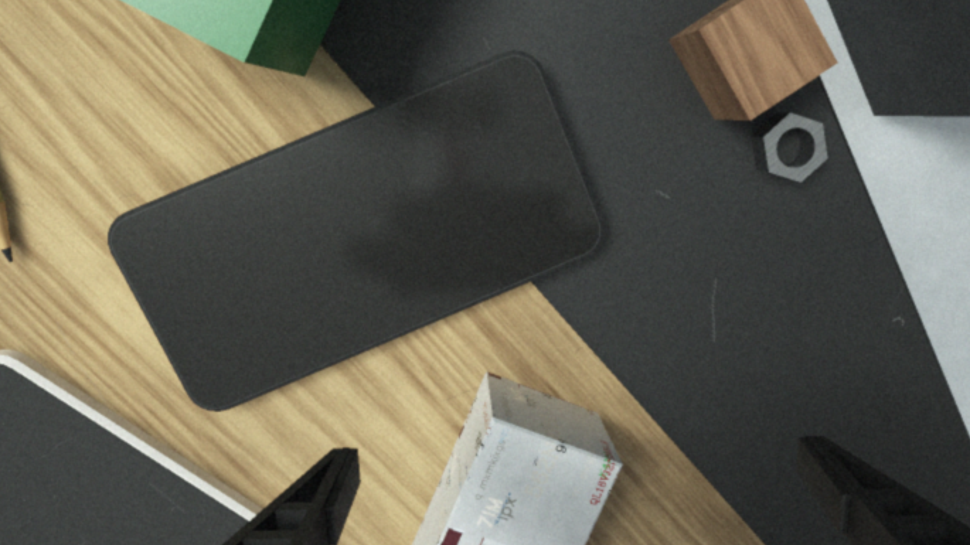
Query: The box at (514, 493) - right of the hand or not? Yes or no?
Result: no
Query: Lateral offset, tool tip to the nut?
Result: 8.1 cm to the right
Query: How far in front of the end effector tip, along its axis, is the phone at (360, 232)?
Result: ~8.9 cm
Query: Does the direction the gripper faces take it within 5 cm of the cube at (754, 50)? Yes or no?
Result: no
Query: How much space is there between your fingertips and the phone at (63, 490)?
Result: ~18.0 cm
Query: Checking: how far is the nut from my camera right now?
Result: ~24.0 cm
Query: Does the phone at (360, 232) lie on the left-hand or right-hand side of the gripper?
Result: left
